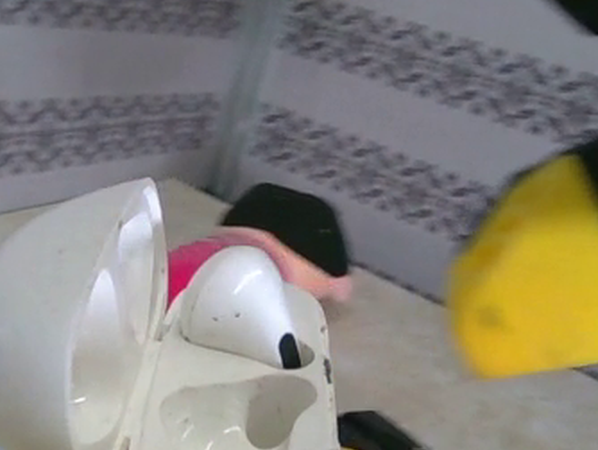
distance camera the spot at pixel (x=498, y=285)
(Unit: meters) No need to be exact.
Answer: The spot at pixel (x=498, y=285) sits about 0.18 meters away.
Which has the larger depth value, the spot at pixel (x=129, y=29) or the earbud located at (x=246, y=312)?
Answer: The spot at pixel (x=129, y=29) is the farther one.
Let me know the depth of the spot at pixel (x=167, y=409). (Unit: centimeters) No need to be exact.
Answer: The spot at pixel (x=167, y=409) sits about 7 centimeters away.
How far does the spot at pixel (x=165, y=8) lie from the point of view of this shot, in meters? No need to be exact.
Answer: The spot at pixel (x=165, y=8) sits about 0.70 meters away.
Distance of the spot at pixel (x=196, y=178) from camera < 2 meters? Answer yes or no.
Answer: yes
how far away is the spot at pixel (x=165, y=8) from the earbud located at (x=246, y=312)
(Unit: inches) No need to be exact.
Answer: Close to 27 inches.
